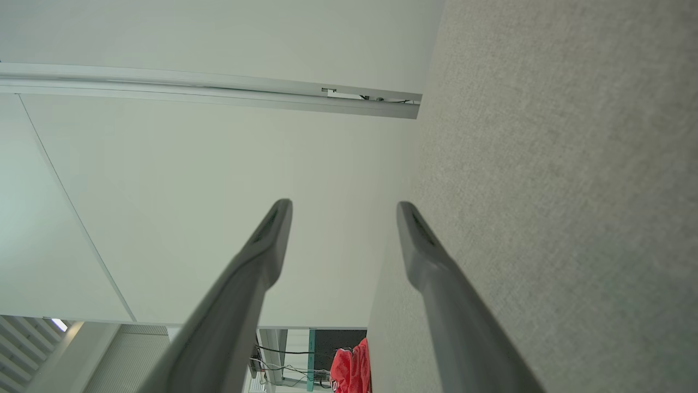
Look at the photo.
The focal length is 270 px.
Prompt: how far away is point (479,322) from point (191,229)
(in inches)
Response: It's about 38.5 in.

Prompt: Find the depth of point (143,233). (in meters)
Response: It's roughly 0.866 m from the lens.

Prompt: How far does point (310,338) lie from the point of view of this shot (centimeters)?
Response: Approximately 204.0 cm.

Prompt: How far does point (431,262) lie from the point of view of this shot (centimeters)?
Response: Roughly 7.8 cm.

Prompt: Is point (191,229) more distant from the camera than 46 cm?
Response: yes

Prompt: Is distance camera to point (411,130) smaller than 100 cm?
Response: yes

